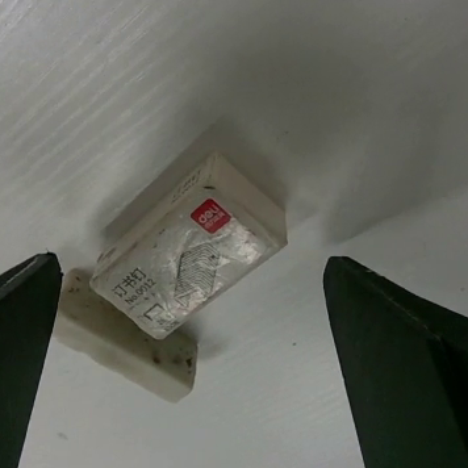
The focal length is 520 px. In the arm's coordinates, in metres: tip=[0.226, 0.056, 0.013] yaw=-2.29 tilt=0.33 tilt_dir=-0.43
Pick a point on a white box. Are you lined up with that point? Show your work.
White box: at (216, 226)
Spot straight below the gripper: (190, 267)
Offset right in the picture ≈ 0.007 m
Offset up in the picture ≈ 0.016 m
Picture right, in the arm's axes = (cos(yaw), sin(yaw)) = (cos(-2.29), sin(-2.29)) = (-0.659, -0.752)
Picture up, in the arm's axes = (-sin(yaw), cos(yaw)) = (0.752, -0.659)
Move = offset right × picture right + offset up × picture up = 0.007 × (-0.659, -0.752) + 0.016 × (0.752, -0.659) = (0.007, -0.016) m
New position = tip + move = (0.226, 0.056) + (0.007, -0.016) = (0.233, 0.040) m
Distance to move = √(0.007² + (-0.016)²) = 0.017 m
Lined up (within 0.02 m)? 0.017 < 0.02, so yes
